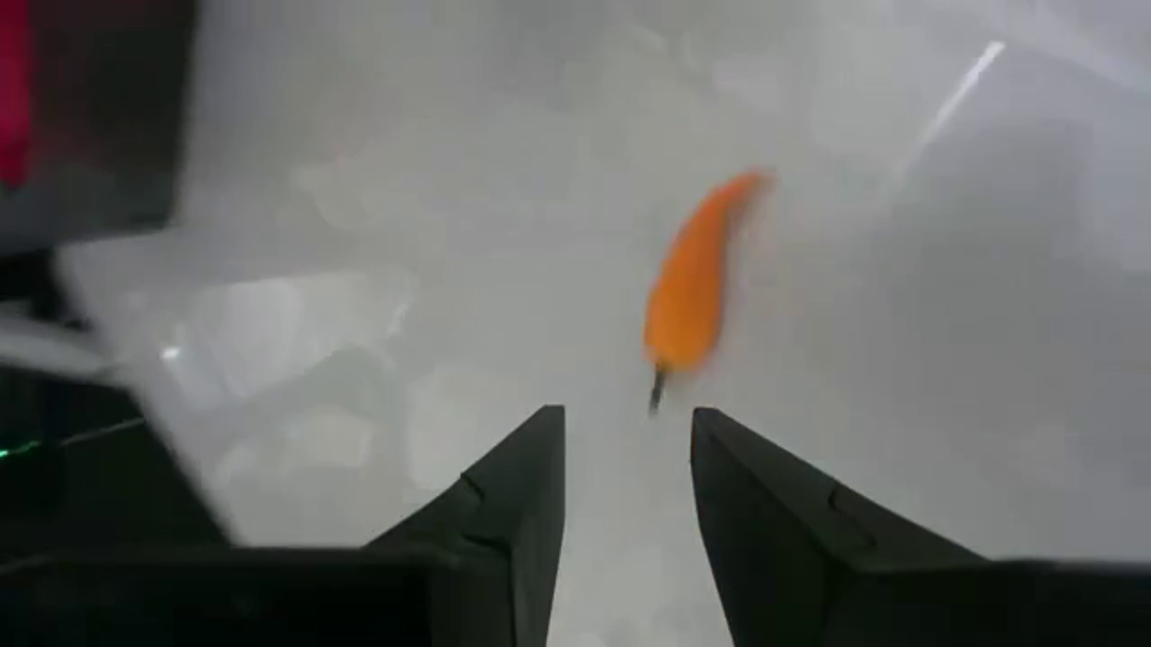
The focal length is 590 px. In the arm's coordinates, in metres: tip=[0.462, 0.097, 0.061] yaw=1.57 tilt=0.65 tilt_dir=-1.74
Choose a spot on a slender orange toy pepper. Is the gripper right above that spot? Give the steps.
Slender orange toy pepper: pixel (686, 304)
Going straight down, the gripper lands at: (749, 355)
Error right in the picture: about -0.014 m
Error up in the picture: about 0.014 m
Picture right, in the arm's axes = (cos(yaw), sin(yaw)) = (cos(1.57), sin(1.57)) = (0.001, 1.000)
Picture up, in the arm's axes = (-sin(yaw), cos(yaw)) = (-1.000, 0.001)
Move = error right * picture right + error up * picture up = -0.014 * (0.001, 1.000) + 0.014 * (-1.000, 0.001) = (-0.014, -0.014) m
Target = tip + move = (0.462, 0.097) + (-0.014, -0.014) = (0.448, 0.083) m
Distance to move = sqrt((-0.014)^2 + (-0.014)^2) = 0.01980 m
Lined up (within 0.02 m)? 0.01980 < 0.02, so yes
